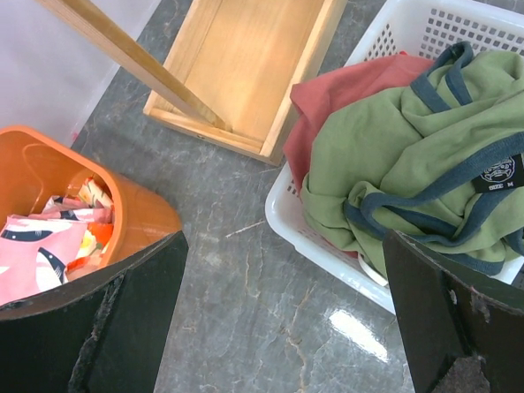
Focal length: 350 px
Moving sideways, through which edge could the black label at column 505, row 175 leave the frame only after the longer trip: right or left?
left

Swinging the camera right or left would put the basket at column 421, row 20 farther from the centre of view. Which is it?
left

Suppose a camera move to centre the basket at column 421, row 20 is too large. Which side of centre will the basket at column 421, row 20 end up on, left or right?
left

